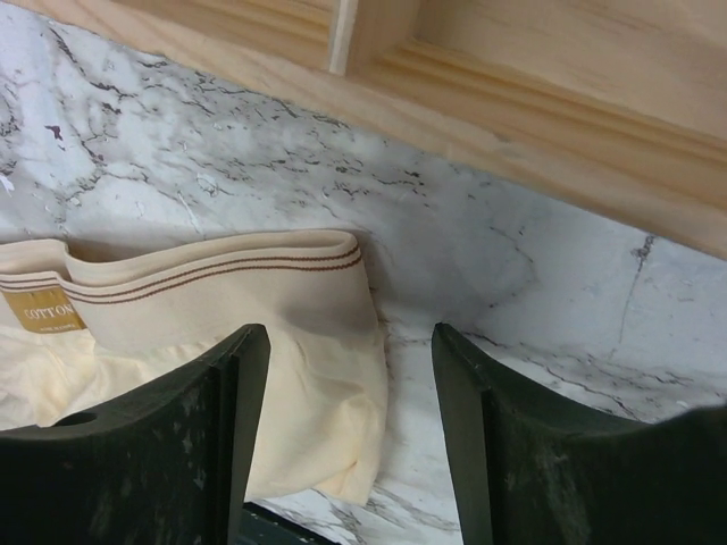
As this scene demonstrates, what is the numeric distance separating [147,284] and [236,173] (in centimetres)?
6.5

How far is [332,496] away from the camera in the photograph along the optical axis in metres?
0.24

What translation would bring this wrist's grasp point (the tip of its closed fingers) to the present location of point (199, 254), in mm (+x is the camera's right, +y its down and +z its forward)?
(-56, -27, 15)

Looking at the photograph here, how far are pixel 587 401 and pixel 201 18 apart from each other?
15.3 cm

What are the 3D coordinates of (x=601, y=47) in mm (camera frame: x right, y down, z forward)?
(49, -48, 92)

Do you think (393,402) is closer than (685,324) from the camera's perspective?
No

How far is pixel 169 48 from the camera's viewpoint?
0.07 meters

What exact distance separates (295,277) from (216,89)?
0.211ft

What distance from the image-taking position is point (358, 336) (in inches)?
6.44

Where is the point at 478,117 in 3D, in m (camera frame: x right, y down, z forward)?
(0.017, -0.024, 0.067)

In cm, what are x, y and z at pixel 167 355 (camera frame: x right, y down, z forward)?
(-9.2, 3.7, 20.4)

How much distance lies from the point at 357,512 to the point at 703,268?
20.7 centimetres

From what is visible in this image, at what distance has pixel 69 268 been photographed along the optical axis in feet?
0.59

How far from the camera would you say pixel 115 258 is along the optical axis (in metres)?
0.19

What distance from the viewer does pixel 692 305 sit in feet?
0.39

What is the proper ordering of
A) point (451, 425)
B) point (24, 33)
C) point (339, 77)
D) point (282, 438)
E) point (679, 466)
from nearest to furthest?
point (679, 466)
point (339, 77)
point (451, 425)
point (24, 33)
point (282, 438)

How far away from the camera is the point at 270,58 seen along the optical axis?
0.07 metres

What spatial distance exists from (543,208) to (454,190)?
0.02 m

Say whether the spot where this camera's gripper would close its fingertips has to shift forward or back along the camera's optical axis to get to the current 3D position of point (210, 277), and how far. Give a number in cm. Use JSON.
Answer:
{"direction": "forward", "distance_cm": 1.9}

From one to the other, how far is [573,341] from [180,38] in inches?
5.11

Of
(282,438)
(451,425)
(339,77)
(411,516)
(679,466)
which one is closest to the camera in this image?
(679,466)

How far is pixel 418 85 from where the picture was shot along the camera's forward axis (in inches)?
2.83

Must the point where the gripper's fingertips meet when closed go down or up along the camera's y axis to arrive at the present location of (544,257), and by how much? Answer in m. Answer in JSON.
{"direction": "up", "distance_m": 0.025}

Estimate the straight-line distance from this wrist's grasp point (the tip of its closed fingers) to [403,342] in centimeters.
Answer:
2.3

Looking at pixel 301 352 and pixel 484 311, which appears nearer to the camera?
pixel 484 311

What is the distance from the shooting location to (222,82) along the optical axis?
127 millimetres

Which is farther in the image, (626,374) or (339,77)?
(626,374)
